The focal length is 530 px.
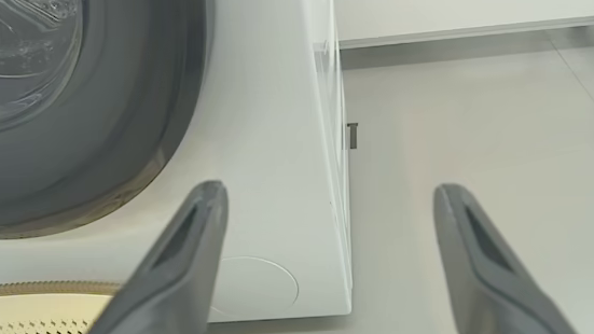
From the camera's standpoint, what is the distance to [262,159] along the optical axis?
0.445 metres

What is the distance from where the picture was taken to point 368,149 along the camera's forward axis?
2.817 ft

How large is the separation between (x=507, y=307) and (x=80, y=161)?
387mm

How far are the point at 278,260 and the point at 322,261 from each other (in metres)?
0.043

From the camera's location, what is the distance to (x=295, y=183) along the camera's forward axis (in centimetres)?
46.0

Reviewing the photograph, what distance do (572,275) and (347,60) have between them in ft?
2.119

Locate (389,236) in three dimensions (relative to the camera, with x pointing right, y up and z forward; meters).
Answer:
(0.121, -0.090, 0.697)

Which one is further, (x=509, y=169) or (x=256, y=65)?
(x=509, y=169)

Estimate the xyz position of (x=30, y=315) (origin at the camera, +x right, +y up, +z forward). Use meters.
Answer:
(-0.264, -0.147, 0.541)

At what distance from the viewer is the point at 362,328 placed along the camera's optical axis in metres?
0.593

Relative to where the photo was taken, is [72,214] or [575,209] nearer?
[72,214]

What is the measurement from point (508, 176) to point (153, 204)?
514 mm

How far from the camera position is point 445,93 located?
96.1 centimetres

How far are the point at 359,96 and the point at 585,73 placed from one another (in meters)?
0.411

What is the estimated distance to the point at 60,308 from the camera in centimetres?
53.4

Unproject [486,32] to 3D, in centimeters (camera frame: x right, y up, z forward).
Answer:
(36.4, 25.7, 101.0)

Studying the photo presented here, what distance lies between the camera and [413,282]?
2.078ft

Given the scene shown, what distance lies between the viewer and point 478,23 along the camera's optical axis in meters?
0.993

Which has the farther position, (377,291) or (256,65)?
(377,291)

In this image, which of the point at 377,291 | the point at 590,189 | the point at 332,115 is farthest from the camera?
the point at 590,189

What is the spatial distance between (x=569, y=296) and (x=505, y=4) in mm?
591

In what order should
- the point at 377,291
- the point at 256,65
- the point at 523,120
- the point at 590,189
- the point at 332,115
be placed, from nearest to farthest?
the point at 256,65, the point at 332,115, the point at 377,291, the point at 590,189, the point at 523,120

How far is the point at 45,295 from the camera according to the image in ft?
1.734
